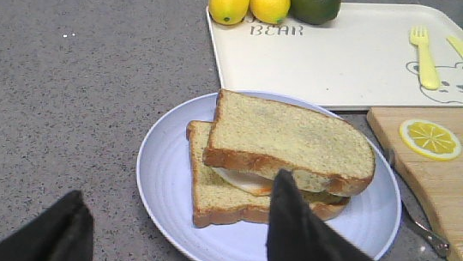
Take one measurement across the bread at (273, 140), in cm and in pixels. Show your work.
Physical size ≈ 13.8 cm
Edge pixels: (213, 125), (374, 166)
Apparent size = sqrt((374 - 213)^2 + (166 - 125)^2) = 166 px
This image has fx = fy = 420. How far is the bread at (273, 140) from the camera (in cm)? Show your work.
Depth = focal length * physical size / apparent size = 420 * 13.8 / 166 = 34.9 cm
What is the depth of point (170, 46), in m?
0.579
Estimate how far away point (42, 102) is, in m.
0.473
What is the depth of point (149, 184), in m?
0.363
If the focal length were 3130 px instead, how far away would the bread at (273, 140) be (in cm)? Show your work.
Depth = focal length * physical size / apparent size = 3130 * 13.8 / 166 = 260.2 cm
